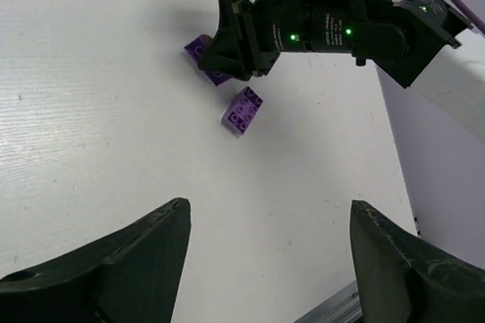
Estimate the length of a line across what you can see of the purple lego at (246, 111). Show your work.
Actual size: about 3.4 cm
Edge pixels: (232, 103), (254, 117)
Apparent size = sqrt((254 - 232)^2 + (117 - 103)^2) = 26 px
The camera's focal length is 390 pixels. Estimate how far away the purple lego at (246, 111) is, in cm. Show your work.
Depth = focal length * actual size / apparent size = 390 * 3.4 / 26 = 51.0 cm
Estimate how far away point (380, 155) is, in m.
0.734
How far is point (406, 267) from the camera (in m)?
0.082
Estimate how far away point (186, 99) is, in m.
0.482
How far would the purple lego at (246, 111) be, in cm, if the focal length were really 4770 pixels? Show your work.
Depth = focal length * actual size / apparent size = 4770 * 3.4 / 26 = 623.8 cm
